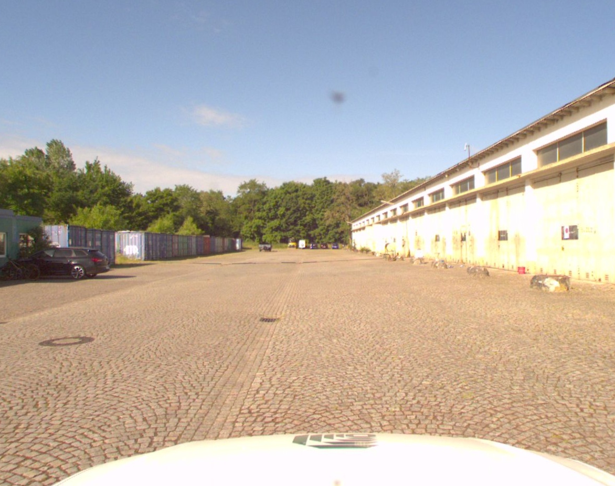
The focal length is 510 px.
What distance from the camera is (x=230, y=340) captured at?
8.28 metres

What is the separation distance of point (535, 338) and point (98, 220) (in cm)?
5152

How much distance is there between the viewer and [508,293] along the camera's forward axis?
1310cm

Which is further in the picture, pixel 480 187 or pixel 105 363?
pixel 480 187

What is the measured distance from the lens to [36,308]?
13628 mm

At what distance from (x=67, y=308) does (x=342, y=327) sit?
7.91 metres

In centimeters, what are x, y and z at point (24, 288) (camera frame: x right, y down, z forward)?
(-1007, 163, 1868)

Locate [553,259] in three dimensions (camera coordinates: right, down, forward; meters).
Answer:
(9.11, 0.61, 18.36)

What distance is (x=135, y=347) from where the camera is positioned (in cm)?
756

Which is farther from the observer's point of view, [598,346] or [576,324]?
[576,324]

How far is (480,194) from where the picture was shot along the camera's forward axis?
25562mm

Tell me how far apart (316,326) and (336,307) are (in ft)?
7.89

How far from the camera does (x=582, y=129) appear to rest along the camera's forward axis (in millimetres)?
15953

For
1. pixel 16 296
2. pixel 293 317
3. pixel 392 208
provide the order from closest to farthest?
pixel 293 317 → pixel 16 296 → pixel 392 208

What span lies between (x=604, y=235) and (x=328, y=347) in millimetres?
11409

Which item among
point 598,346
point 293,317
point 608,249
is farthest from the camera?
point 608,249

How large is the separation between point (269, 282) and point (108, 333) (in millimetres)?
11572

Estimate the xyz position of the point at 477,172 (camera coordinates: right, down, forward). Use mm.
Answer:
(8818, -3549, 25753)

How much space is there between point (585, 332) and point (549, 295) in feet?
16.5

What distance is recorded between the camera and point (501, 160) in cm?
2247

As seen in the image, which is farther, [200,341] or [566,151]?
[566,151]

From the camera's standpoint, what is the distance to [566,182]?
55.9 ft

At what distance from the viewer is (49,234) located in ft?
101
